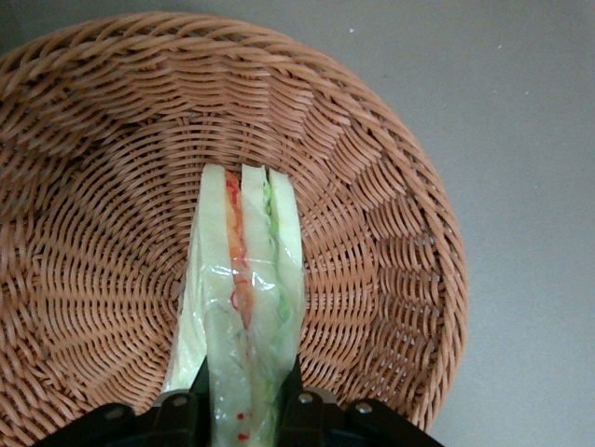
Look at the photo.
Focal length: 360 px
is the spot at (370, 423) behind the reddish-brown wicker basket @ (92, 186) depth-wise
No

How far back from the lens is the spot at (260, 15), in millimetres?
210 mm

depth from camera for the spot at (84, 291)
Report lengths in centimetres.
21.5 cm

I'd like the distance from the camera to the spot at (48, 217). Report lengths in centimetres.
20.9 cm

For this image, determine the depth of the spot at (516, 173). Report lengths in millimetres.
234 mm

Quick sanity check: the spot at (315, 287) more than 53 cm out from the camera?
No

